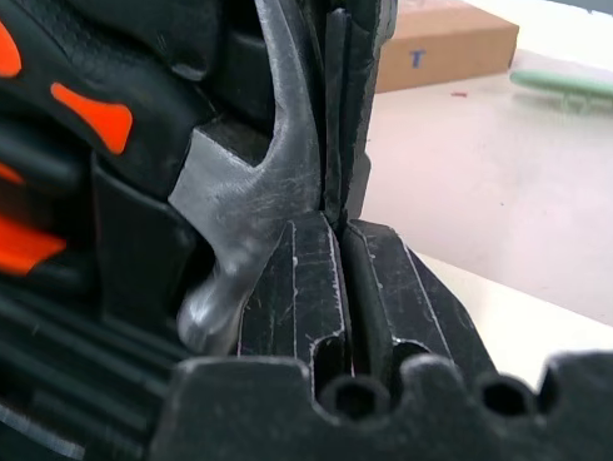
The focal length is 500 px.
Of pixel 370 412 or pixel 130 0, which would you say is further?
pixel 130 0

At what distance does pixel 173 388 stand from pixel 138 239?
0.08m

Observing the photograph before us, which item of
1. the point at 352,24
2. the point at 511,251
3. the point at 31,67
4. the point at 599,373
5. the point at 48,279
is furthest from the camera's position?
the point at 511,251

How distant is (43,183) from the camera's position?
0.431 feet

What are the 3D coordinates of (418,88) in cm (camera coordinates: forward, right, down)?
(32.1, 7.3, -9.3)

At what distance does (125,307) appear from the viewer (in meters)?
0.15

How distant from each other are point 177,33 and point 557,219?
0.19 metres

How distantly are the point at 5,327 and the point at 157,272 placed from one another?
6.1 cm

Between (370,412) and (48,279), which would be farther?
(48,279)

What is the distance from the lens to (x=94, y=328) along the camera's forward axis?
0.16m

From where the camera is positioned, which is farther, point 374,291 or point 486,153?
point 486,153

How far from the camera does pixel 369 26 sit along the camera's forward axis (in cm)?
8.8

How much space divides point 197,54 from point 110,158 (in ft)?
0.12

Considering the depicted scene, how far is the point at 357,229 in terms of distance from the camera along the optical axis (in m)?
0.10

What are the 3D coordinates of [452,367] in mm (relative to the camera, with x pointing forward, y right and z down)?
(66, 19, 18)

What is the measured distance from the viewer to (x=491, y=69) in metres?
0.34

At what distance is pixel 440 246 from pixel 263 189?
12.0 cm

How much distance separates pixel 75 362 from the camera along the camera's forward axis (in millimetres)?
152

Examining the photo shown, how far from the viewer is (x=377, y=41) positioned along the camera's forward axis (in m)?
0.09

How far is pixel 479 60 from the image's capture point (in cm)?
34.2

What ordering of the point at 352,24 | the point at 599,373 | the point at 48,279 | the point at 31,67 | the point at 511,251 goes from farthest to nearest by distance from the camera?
the point at 511,251
the point at 48,279
the point at 31,67
the point at 352,24
the point at 599,373

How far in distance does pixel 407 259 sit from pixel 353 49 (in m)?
0.04

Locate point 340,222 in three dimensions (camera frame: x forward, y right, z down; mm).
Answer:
(108, 8, -2)
